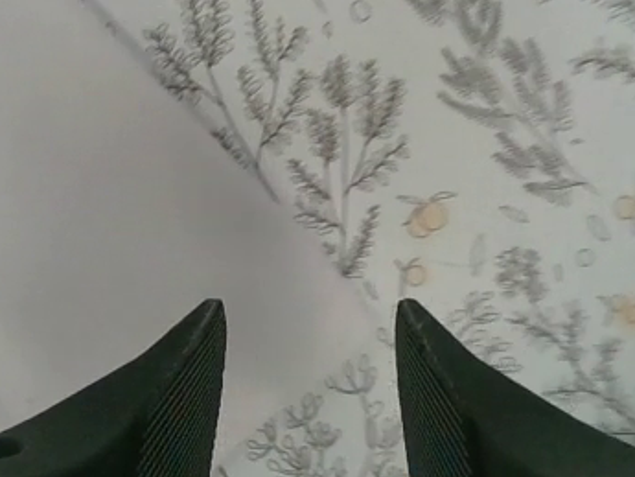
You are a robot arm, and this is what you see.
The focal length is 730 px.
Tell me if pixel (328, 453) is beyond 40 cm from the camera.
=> no
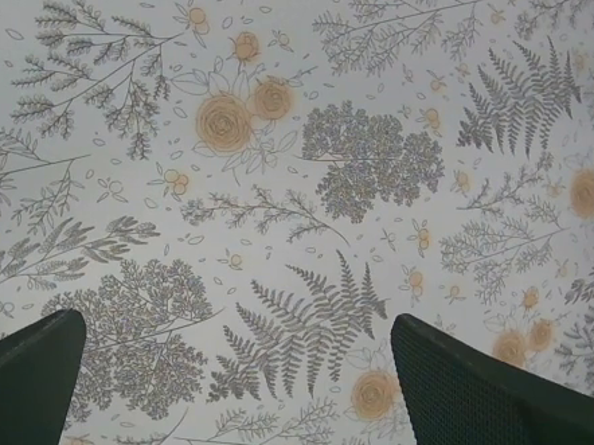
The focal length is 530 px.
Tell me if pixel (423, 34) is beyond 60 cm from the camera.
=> no
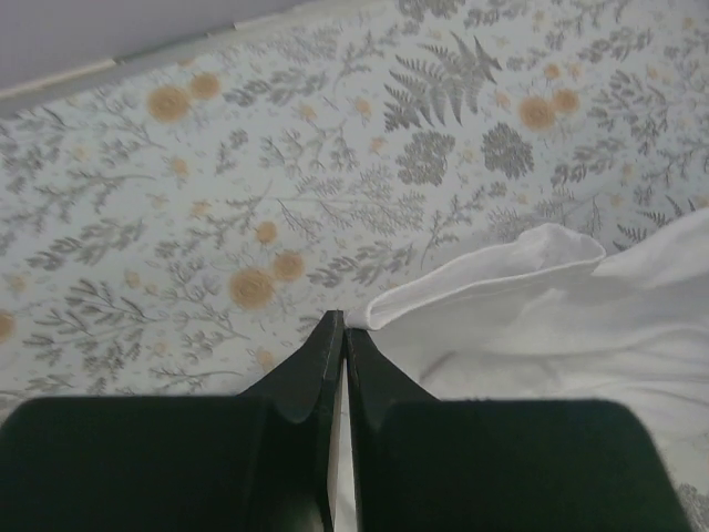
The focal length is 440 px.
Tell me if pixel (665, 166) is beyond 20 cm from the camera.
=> yes
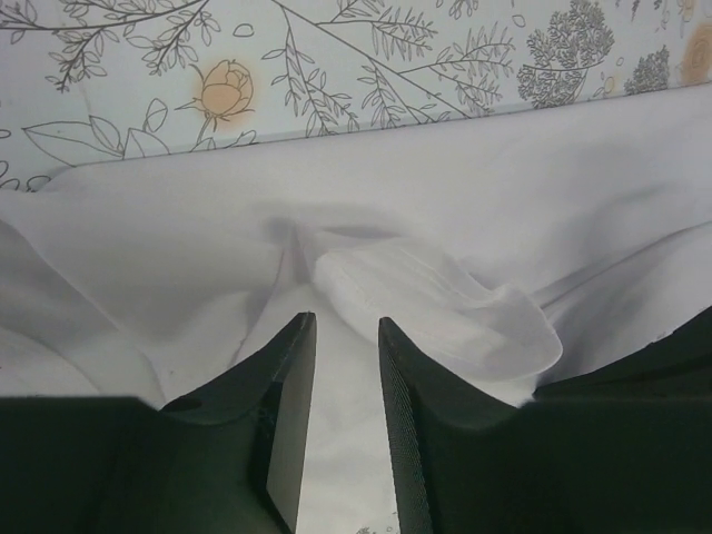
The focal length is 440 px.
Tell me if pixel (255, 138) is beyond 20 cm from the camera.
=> no
